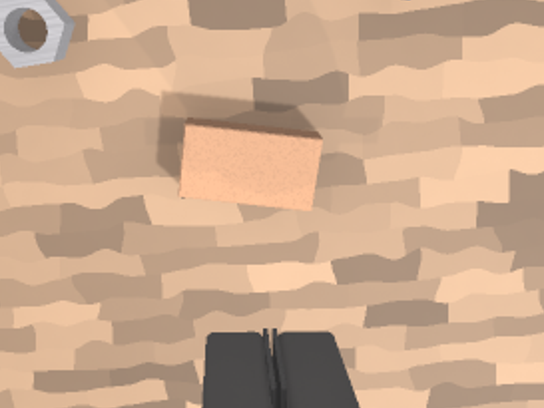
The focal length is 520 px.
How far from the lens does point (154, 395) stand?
38.1 cm

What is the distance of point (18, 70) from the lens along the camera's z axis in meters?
0.293

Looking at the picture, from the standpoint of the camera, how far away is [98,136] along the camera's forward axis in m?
0.311

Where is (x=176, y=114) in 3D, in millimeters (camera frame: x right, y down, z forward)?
(-59, -55, 310)

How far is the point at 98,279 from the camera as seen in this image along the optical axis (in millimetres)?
346

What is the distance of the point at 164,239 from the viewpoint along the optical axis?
13.35 inches

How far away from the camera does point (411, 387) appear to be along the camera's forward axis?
0.392 m

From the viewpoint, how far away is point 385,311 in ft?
1.211

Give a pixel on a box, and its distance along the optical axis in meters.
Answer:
(250, 164), 0.304 meters

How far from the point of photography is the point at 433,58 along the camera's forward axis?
31.1 centimetres

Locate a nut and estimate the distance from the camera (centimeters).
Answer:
(10, 32), 27.5 centimeters

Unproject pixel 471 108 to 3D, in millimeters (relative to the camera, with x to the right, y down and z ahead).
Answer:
(118, -59, 323)
